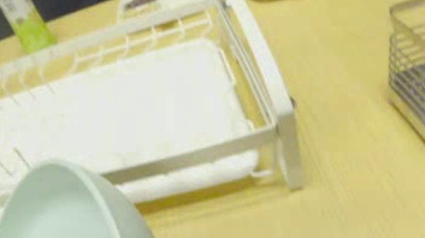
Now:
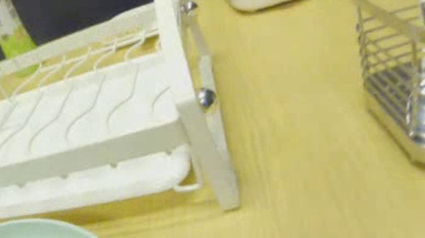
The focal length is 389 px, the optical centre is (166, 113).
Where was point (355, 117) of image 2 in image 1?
[379, 107]
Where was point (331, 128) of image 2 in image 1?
[360, 117]
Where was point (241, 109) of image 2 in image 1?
hidden
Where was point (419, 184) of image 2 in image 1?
out of view
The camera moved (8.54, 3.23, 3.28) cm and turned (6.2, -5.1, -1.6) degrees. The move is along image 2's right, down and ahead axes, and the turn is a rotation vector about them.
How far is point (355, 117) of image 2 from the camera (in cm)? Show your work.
Match in image 1: (379, 107)
Lens distortion: too large to triangulate
Depth by eye ≈ 28.9 cm
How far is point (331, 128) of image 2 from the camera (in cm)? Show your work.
Match in image 1: (360, 117)
Lens distortion: too large to triangulate
Depth by eye ≈ 28.8 cm
